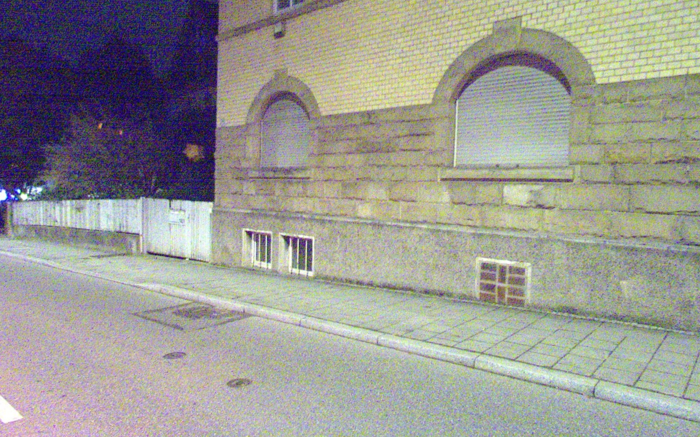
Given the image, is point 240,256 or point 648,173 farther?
point 240,256

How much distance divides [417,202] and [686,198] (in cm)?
340

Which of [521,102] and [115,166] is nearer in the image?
[521,102]

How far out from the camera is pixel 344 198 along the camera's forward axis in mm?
8296

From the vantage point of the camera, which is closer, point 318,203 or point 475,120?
point 475,120

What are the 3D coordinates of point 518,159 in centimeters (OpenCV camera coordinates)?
(227, -77, 646)

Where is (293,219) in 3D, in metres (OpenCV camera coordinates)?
(-1.06, 0.03, 9.08)

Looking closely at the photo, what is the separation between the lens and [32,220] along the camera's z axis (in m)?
19.9

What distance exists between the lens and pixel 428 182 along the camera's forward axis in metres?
7.20

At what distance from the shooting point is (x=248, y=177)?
33.2 feet

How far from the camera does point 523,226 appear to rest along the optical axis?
20.5 feet

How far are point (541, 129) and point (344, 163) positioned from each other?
3312 mm

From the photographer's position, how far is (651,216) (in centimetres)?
525

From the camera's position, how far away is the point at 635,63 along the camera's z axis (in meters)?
5.35

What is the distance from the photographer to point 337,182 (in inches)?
331

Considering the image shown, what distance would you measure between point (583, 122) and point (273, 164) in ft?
19.9

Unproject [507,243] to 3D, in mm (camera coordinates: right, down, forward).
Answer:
(2076, 322, 6349)

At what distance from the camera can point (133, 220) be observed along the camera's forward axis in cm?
1361

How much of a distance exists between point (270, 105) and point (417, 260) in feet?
15.5

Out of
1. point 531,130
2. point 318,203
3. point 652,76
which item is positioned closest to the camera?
point 652,76

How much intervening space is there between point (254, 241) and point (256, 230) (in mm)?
455

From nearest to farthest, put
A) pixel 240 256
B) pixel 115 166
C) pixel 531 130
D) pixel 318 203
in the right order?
pixel 531 130 → pixel 318 203 → pixel 240 256 → pixel 115 166

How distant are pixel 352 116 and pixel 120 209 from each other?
920 centimetres
